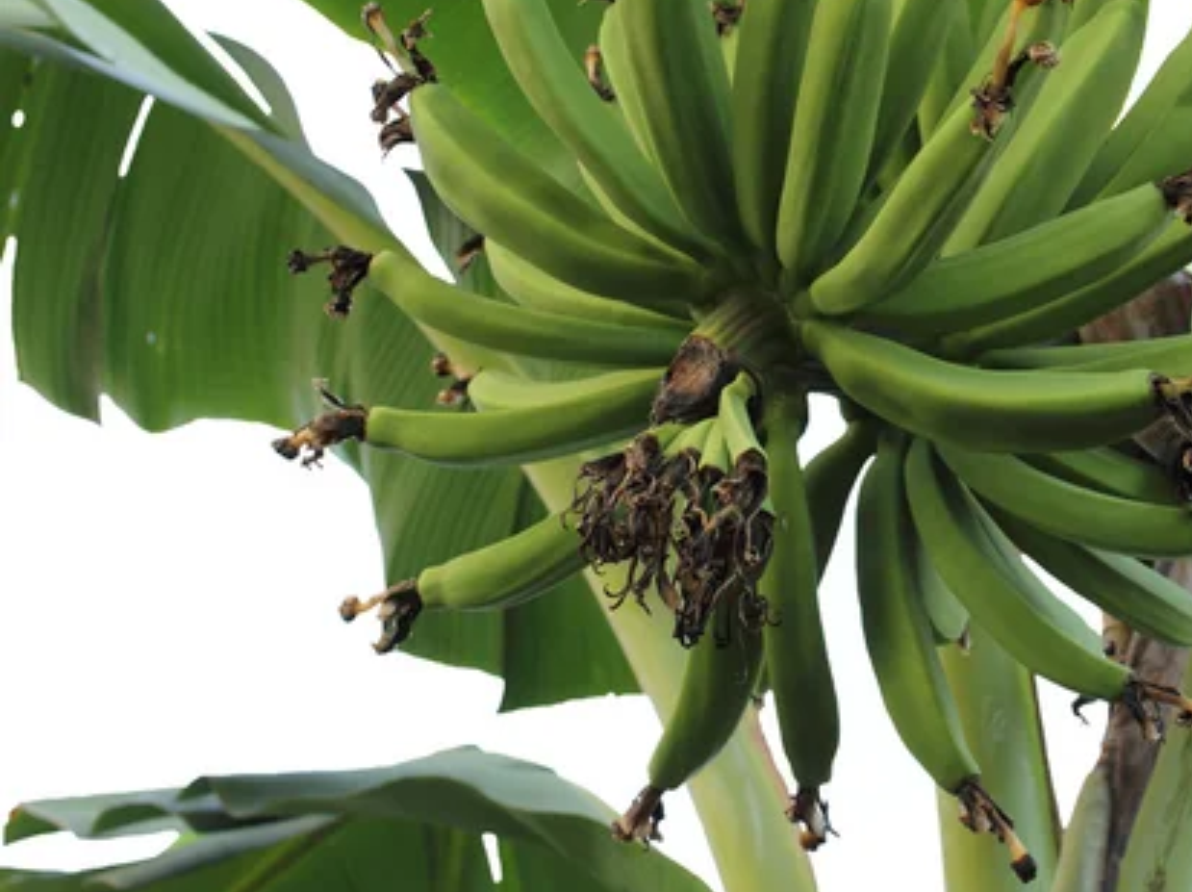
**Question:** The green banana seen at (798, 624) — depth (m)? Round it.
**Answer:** 1.14 metres.

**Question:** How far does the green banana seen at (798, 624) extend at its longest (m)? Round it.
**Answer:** 0.18 metres.

